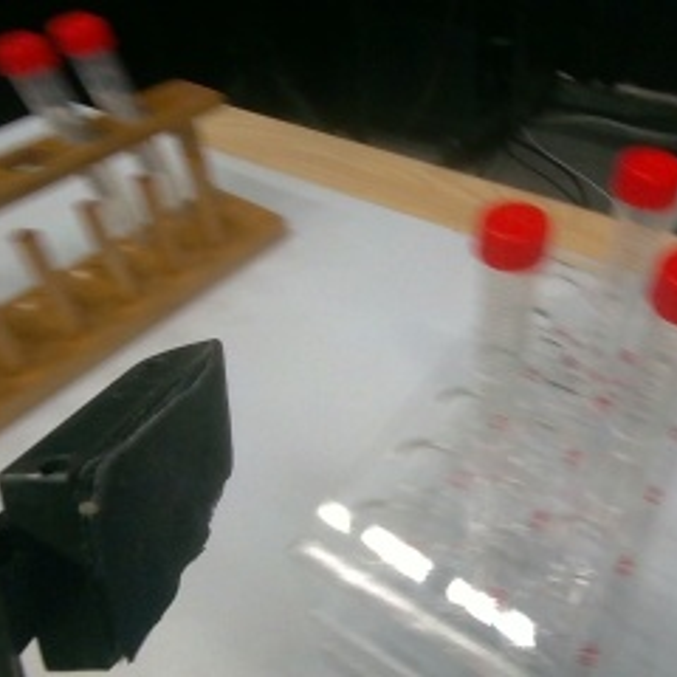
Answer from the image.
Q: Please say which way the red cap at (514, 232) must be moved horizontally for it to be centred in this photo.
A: left
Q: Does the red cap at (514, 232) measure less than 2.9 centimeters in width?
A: yes
